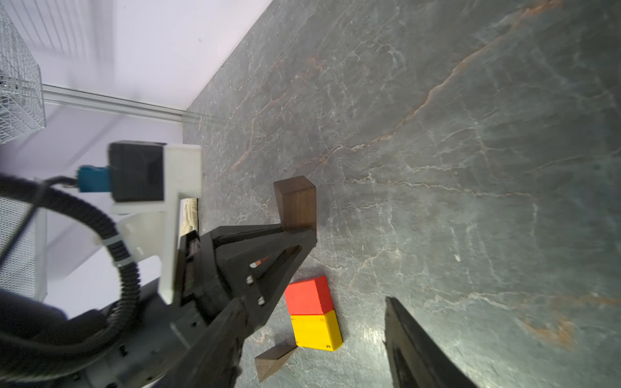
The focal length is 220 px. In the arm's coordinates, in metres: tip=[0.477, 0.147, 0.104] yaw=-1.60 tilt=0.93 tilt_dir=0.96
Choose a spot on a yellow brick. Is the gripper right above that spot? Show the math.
Yellow brick: at (315, 329)
Spot straight below the gripper: (404, 267)
Gap right in the image ≈ -0.079 m
Gap up in the image ≈ -0.072 m
Image right, in the arm's axes = (cos(yaw), sin(yaw)) = (cos(-1.60), sin(-1.60)) = (-0.029, -1.000)
Image up, in the arm's axes = (-sin(yaw), cos(yaw)) = (1.000, -0.029)
Move = gap right × image right + gap up × image up = -0.079 × (-0.029, -1.000) + (-0.072) × (1.000, -0.029) = (-0.070, 0.081) m
New position = tip + move = (0.477, 0.147) + (-0.070, 0.081) = (0.407, 0.228) m
Length of the move = √((-0.070)² + 0.081²) = 0.107 m
Lined up (within 0.02 m)? 0.107 ≥ 0.02, so no
